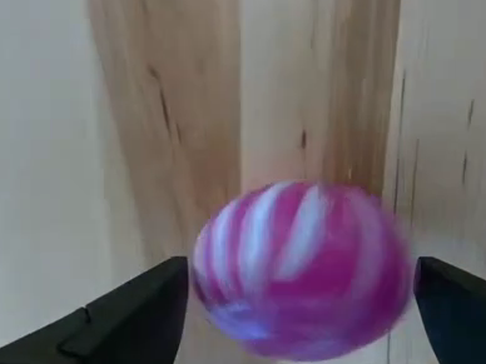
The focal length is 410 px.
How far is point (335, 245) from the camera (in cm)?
8.9
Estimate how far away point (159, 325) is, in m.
0.09
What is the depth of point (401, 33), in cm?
11.2
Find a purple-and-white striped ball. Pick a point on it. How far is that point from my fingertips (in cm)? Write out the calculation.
Where the fingertips would meet: pixel (311, 278), depth ~ 11.0 cm
Purple-and-white striped ball: pixel (302, 270), depth ~ 8.7 cm
Forward = object depth - fingertip depth = 8.7 - 11.0 = -2.3 cm
Right of the fingertips ~ -0.4 cm
Down from the fingertips ~ -0.5 cm
Total distance = sqrt(forward**2 + right**2 + down**2) = sqrt((-2.3)**2 + (-0.4)**2 + (-0.5)**2) = 2.4 cm
